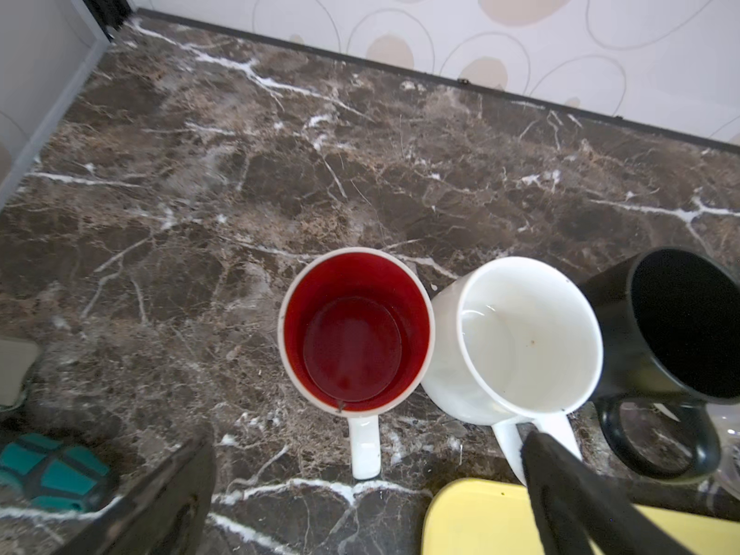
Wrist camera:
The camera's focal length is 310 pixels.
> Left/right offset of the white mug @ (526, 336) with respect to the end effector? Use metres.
0.122 right
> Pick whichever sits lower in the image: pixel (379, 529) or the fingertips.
pixel (379, 529)
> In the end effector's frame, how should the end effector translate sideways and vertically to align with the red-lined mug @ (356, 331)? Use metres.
0.008 left and 0.050 down
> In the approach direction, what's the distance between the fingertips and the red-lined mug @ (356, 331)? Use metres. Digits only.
0.131
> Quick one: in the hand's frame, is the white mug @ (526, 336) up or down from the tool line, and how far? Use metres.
0.056 down
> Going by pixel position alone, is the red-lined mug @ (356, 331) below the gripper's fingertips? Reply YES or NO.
NO
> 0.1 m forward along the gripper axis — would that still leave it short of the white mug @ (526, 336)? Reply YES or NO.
YES
